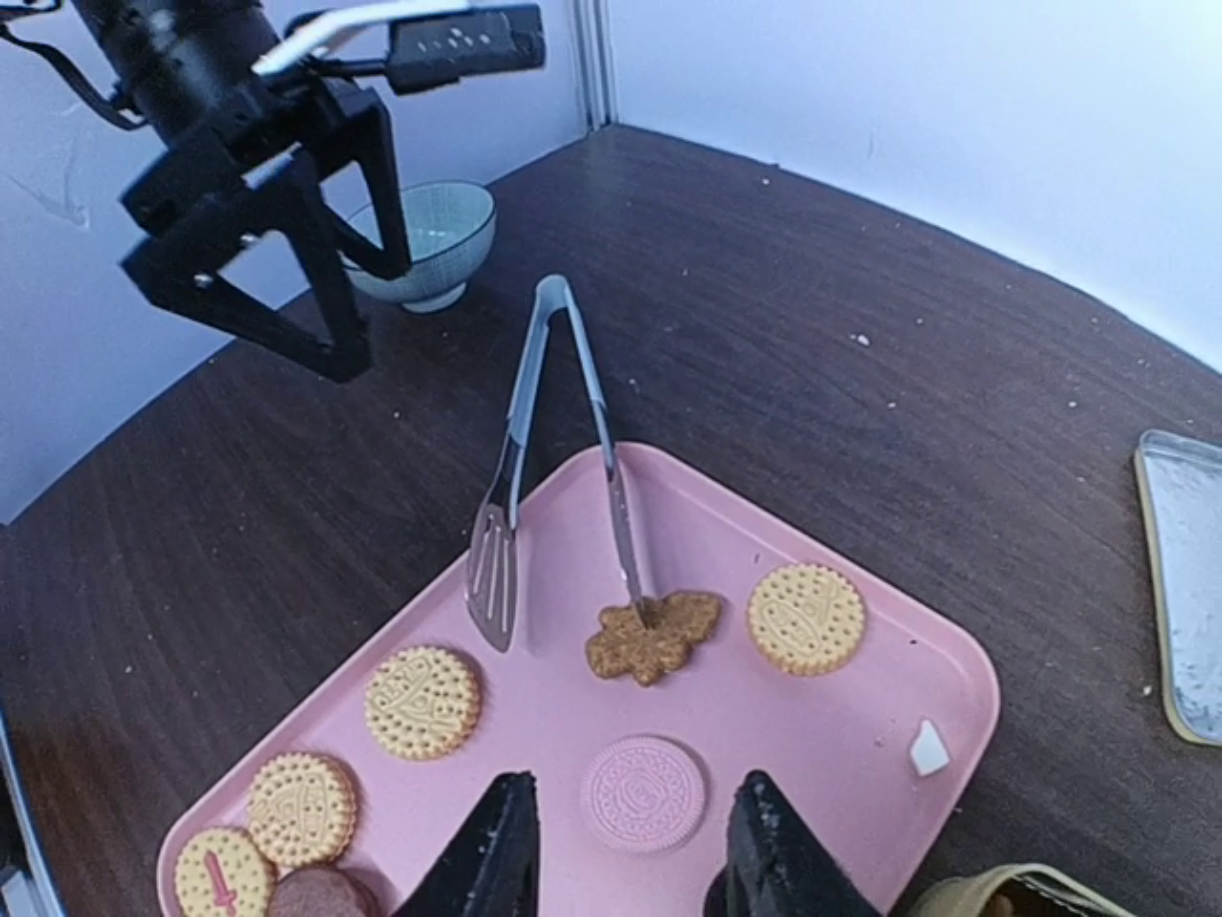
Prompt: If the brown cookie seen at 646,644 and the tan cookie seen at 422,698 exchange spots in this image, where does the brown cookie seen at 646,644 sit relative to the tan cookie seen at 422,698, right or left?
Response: left

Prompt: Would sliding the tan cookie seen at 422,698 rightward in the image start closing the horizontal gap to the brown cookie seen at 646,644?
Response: yes

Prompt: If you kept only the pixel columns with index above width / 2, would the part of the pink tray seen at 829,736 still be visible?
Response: yes

